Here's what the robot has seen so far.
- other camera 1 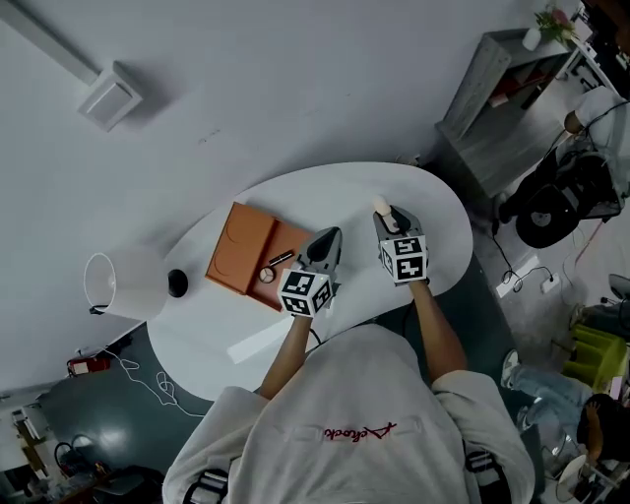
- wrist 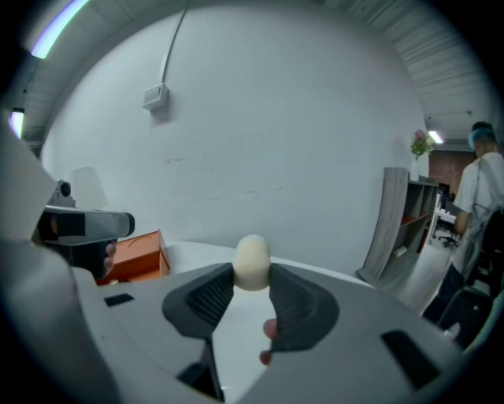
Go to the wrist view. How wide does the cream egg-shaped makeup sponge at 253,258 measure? 3.6 cm
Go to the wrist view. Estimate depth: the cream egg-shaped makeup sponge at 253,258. 10.4 cm
